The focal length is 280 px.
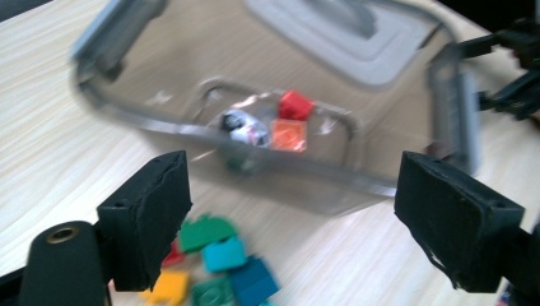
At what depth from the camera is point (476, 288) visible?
6.7 cm

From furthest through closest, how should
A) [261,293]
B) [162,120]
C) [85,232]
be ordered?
1. [261,293]
2. [162,120]
3. [85,232]

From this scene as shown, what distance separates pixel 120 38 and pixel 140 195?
0.163 metres

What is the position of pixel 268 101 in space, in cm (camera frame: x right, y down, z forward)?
(-0.2, -6.0, 31.9)

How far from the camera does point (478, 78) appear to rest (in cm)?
36.3

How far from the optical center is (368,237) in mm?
262

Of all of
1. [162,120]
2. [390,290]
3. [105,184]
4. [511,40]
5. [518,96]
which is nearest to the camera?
[162,120]

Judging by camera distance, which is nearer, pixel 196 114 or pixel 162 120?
pixel 162 120

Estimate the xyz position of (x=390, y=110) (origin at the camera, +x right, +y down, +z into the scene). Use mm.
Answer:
(116, -41, 265)

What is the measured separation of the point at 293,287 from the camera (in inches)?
9.40

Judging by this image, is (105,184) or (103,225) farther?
(105,184)

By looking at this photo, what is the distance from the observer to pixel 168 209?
81mm

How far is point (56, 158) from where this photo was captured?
0.889 ft

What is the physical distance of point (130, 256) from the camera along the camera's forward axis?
0.066m

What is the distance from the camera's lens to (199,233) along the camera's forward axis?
0.728ft

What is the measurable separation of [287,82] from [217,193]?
0.519ft

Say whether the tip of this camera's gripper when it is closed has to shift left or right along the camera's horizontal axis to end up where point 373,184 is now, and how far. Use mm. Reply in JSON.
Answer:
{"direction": "right", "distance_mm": 45}

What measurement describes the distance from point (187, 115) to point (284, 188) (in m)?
0.132

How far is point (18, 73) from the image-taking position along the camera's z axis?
1.019 feet

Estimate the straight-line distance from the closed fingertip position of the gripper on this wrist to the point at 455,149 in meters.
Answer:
0.110

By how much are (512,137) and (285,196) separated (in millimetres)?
286

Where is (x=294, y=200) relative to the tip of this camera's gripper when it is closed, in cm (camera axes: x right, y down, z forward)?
(1.5, 3.9, 15.8)

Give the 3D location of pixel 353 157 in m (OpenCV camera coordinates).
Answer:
(0.090, 0.004, 0.297)

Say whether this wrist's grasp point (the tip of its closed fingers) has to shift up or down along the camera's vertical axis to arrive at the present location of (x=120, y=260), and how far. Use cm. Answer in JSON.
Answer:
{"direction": "down", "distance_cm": 1.9}

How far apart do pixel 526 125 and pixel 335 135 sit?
0.244m

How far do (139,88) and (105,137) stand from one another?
100 mm

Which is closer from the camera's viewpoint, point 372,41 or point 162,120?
point 162,120
